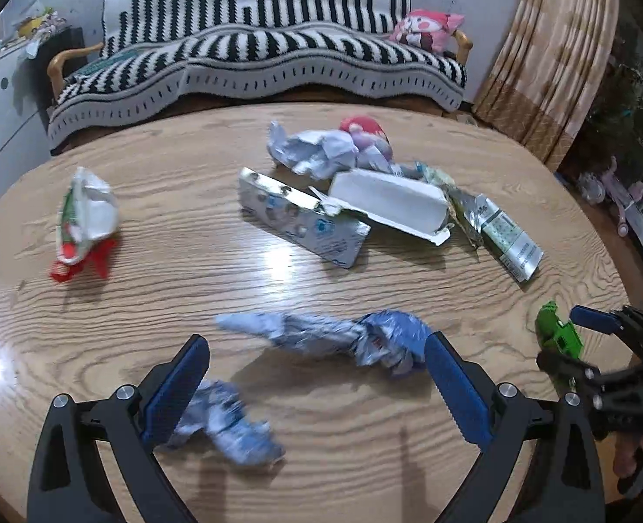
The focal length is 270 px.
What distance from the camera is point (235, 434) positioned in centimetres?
10.1

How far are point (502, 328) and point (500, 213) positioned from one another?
135 millimetres

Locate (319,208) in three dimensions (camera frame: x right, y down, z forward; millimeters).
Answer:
(-1, -39, 191)

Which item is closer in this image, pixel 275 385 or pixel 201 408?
pixel 201 408

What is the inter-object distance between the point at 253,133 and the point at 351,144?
0.495ft

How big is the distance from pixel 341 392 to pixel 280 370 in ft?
0.130

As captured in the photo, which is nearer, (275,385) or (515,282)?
(275,385)

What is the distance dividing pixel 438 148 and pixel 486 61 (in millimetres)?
2136

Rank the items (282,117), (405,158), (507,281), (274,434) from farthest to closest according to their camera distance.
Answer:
(282,117) → (405,158) → (507,281) → (274,434)

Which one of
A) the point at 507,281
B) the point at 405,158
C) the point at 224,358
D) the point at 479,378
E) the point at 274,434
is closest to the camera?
the point at 479,378

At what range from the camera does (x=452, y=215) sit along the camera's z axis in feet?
0.694

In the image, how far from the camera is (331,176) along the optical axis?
220 mm

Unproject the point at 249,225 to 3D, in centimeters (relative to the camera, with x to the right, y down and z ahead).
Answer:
(-5.9, -2.9, 21.3)

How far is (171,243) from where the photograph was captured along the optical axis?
0.195 m

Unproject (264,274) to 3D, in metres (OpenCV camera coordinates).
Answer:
(-0.041, 0.010, 0.189)

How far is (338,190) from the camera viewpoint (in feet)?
0.718

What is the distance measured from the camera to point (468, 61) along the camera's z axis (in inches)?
55.22

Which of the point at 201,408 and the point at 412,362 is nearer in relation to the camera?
the point at 201,408

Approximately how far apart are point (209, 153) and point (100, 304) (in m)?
0.200

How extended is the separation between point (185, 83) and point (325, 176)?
733 mm

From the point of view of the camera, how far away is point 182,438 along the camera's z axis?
0.109 meters

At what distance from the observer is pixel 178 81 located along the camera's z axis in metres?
0.589

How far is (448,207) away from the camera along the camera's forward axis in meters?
0.204
